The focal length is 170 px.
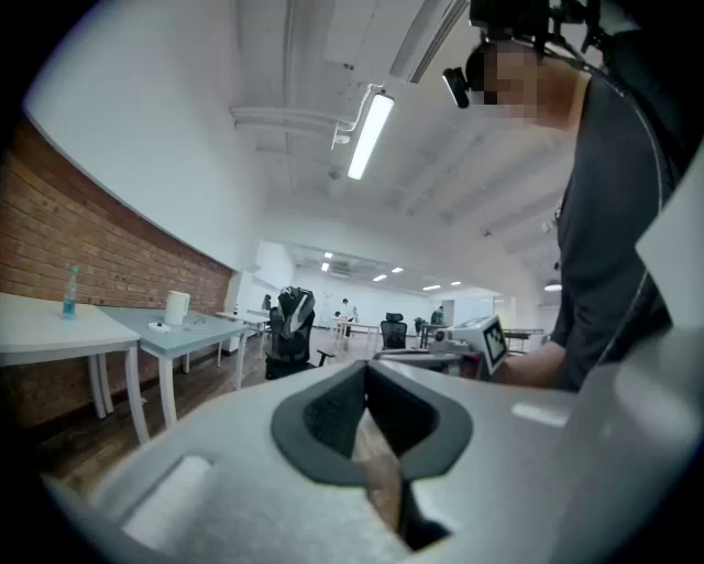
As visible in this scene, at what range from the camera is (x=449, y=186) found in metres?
2.574

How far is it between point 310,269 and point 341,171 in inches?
128.16

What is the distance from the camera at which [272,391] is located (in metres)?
0.063

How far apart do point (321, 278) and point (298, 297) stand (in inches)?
127.13

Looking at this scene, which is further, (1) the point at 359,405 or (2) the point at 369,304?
(2) the point at 369,304

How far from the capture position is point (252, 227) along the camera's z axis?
249.4cm

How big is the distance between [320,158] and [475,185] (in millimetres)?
2706

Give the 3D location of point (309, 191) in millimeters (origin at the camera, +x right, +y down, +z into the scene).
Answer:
(-959, -1755, 3052)

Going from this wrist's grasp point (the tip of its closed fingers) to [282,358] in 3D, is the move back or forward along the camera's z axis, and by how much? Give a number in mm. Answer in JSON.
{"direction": "forward", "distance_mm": 1353}

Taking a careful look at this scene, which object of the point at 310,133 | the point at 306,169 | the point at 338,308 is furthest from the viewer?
the point at 338,308

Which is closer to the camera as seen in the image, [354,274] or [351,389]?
[351,389]

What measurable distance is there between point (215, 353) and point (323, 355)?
188.9 cm

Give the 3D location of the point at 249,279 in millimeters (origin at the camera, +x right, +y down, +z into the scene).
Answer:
(-1932, 24, 2655)

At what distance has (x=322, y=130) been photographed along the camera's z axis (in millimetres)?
1411

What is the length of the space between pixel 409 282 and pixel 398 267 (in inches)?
71.07

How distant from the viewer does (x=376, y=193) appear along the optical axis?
3.113 m

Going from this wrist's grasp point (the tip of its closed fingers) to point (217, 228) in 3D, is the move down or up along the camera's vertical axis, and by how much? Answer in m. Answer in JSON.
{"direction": "up", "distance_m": 0.628}

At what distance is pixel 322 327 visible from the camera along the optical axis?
466.5cm

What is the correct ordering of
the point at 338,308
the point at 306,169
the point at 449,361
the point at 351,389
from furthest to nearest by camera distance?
the point at 338,308, the point at 306,169, the point at 449,361, the point at 351,389

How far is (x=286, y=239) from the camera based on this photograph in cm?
278.2

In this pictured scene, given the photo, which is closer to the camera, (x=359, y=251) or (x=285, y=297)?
(x=285, y=297)

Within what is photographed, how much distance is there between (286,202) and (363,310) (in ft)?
11.588

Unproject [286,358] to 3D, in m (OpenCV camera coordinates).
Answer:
(-0.714, 0.817, 1.502)

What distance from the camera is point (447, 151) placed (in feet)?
6.019

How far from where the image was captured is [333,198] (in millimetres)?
3160

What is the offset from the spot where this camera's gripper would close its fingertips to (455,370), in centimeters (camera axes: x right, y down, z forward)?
(10.9, 5.6, 5.3)

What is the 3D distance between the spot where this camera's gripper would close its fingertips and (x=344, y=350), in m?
4.439
